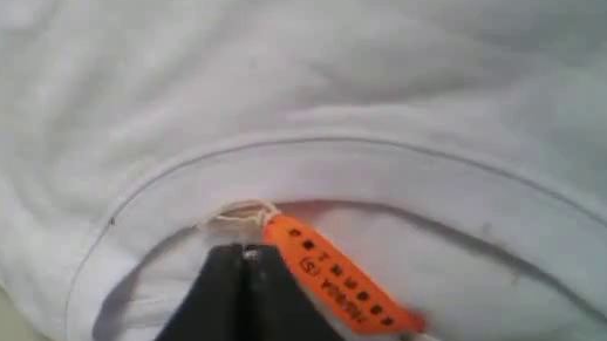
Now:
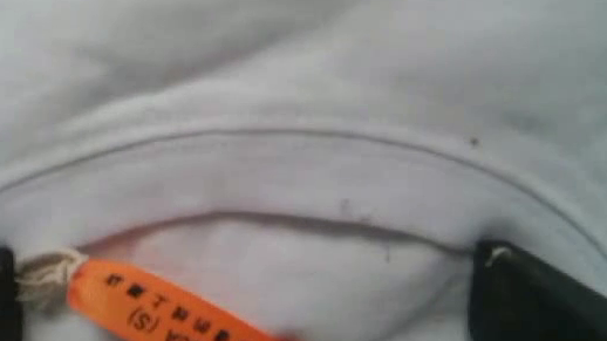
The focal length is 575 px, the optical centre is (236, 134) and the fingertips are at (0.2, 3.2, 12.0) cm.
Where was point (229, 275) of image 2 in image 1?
[381, 256]
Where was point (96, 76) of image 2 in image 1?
[320, 86]
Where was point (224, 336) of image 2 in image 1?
[364, 296]
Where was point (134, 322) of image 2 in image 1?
[303, 265]
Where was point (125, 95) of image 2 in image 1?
[337, 103]
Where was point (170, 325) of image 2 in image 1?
[327, 275]
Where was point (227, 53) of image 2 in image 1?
[418, 90]
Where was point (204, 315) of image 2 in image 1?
[353, 277]
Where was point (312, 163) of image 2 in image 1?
[467, 187]
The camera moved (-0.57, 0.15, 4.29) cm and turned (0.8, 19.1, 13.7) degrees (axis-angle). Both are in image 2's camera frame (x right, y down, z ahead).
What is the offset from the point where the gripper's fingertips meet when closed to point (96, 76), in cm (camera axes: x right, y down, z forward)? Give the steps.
In image 1: (320, 86)
Lens distortion: small
With the camera's turn undone = (320, 86) rotated by (-0.8, -19.1, -13.7) degrees = (115, 98)
Parallax in y = 98 - 76 = 22 px
Pixels from centre = 98 - 134 = -36 px
Depth = (focal length · move down - pixels from centre · move ahead) / parallax = (575 · 0.15 - (-36) · 4.29) / 22 = (86.25 - (-154.44)) / 22 = 240.69 / 22 = 10.9 cm
Right of the camera = (x - centre x) · depth / focal length = (96 - 236) · 10.9 / 575 = -2.7 cm
Down from the camera = (y - centre y) · depth / focal length = (76 - 134) · 10.9 / 575 = -1.1 cm
Offset = (right, down, depth) - fingertips = (-2.7, -1.1, 10.9) - (0.2, 3.2, 12.0) = (-2.9, -4.3, -1.1) cm
If I closed now, would that point be between the fingertips? no
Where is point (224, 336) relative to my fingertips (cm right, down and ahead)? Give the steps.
In image 1: (364, 296)
Lens distortion: small
With the camera's turn undone = (364, 296) rotated by (-0.8, -19.1, -13.7) degrees = (207, 289)
Parallax in y = 289 - 336 = -47 px
Pixels from centre = 289 - 134 = 155 px
Depth = (focal length · move down - pixels from centre · move ahead) / parallax = (575 · 0.15 - 155 · 4.29) / (-47) = (86.25 - 664.95) / (-47) = -578.7 / (-47) = 12.3 cm
Right of the camera = (x - centre x) · depth / focal length = (224 - 236) · 12.3 / 575 = -0.3 cm
Down from the camera = (y - centre y) · depth / focal length = (336 - 134) · 12.3 / 575 = 4.3 cm
Offset = (right, down, depth) - fingertips = (-0.3, 4.3, 12.3) - (0.2, 3.2, 12.0) = (-0.5, 1.1, 0.3) cm
If I closed now, would that point be between the fingertips? maybe
